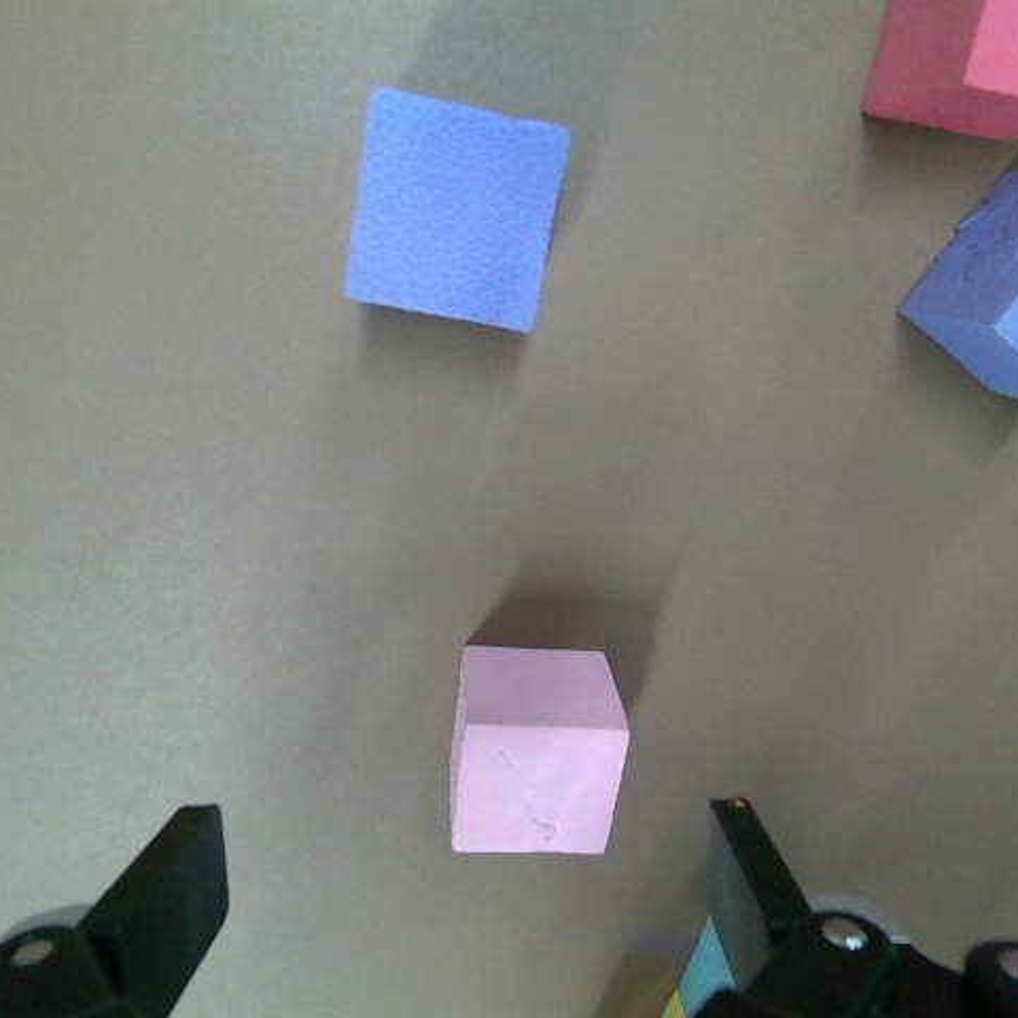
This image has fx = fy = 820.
**I'd like to know the width of the pink block. Measure in centimeters. No need to be exact. Digits only.**
7

